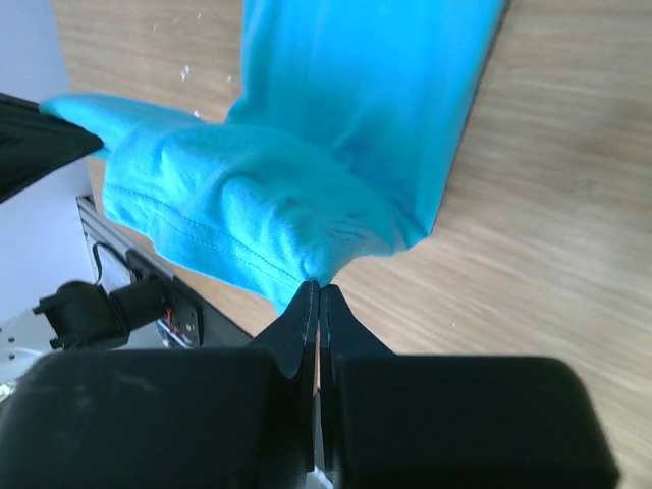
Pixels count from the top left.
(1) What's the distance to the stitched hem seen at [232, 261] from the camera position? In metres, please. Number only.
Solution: 0.165
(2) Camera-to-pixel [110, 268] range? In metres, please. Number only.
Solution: 0.717
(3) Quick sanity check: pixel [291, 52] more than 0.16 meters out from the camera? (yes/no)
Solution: Yes
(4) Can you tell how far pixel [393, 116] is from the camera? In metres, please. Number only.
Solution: 0.232
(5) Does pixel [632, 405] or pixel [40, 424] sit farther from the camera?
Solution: pixel [632, 405]
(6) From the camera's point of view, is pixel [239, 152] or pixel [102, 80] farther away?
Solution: pixel [102, 80]
